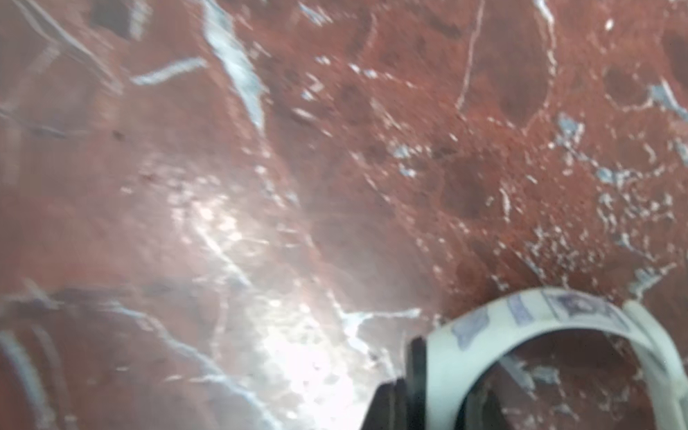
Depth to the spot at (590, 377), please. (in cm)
10.9
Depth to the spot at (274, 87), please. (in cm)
12.4
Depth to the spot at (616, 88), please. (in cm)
9.6
